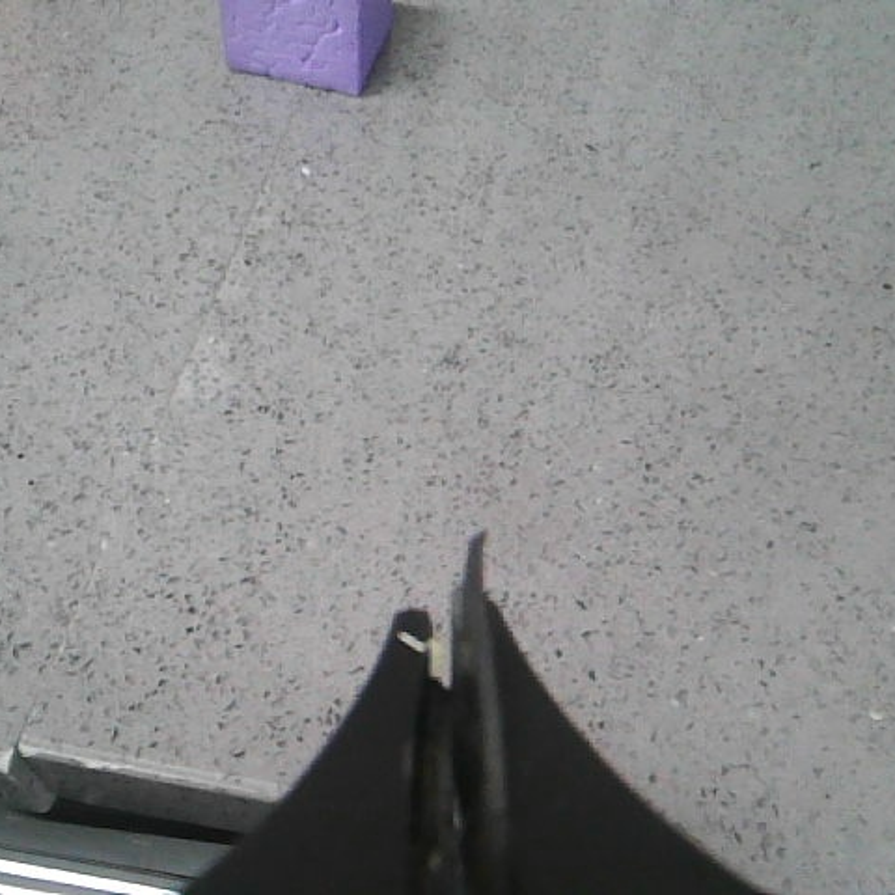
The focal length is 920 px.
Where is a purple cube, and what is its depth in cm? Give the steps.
Location: (308, 41)
Endpoints: (226, 47), (381, 47)
Size in pixels = 381 - 226 = 155 px
Real size ≈ 6.5 cm
Distance = focal length × real size / size in pixels = 920 × 6.5 / 155 = 38.6 cm
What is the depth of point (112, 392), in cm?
28.9
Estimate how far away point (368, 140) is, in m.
0.376
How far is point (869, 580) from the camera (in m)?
0.268
